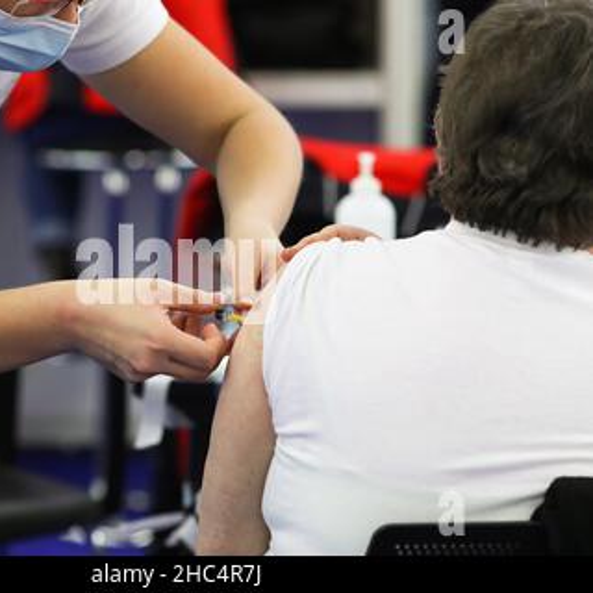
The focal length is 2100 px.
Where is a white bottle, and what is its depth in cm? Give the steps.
Pixel: (367, 202)
Edge pixels: (360, 154), (384, 239)
Size in pixels = √((384 − 360)² + (239 − 154)²) = 88 px
Physical size ≈ 17.0 cm
Depth = focal length × physical size ÷ size in pixels = 2100 × 17.0 ÷ 88 = 405.7 cm
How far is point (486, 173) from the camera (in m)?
2.886
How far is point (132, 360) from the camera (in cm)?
291.8
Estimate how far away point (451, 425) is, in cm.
282.6
